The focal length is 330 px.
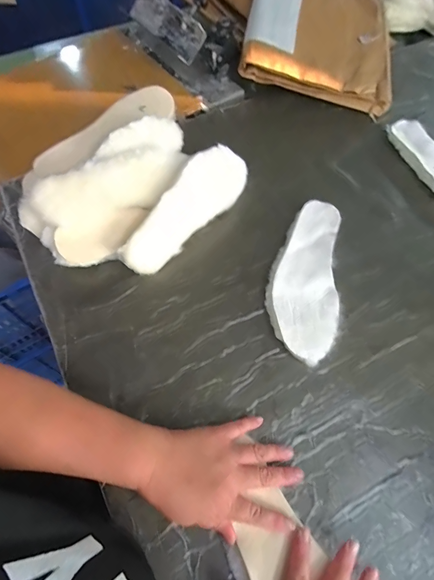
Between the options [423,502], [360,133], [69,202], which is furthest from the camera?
[360,133]

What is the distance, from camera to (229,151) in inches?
21.14

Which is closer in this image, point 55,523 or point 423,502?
point 55,523

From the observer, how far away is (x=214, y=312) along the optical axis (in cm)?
45.6

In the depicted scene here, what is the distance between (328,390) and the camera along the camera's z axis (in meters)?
0.413

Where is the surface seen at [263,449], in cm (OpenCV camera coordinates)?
(5.0, 17.3, 35.5)

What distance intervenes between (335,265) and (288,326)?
0.128 m

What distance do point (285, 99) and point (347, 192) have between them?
0.762 feet

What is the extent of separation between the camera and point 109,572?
21.4 cm

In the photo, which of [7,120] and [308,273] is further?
[7,120]

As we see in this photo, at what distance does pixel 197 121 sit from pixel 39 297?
0.424 m

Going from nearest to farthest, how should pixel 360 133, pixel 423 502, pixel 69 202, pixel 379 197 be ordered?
pixel 423 502 < pixel 69 202 < pixel 379 197 < pixel 360 133

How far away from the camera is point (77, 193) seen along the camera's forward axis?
1.457 ft

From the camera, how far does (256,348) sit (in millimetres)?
433

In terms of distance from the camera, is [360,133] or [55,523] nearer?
[55,523]

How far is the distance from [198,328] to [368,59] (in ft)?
2.074

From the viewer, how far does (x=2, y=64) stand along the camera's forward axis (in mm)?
778

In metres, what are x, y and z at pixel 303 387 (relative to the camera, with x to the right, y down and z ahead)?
(0.108, 0.122, 0.414)

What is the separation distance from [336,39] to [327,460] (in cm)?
76.2

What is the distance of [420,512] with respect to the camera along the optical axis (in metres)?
0.357

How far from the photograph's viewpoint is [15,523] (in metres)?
0.194

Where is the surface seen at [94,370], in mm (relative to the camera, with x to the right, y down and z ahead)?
(-154, 102, 403)

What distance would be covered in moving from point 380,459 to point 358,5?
850 mm
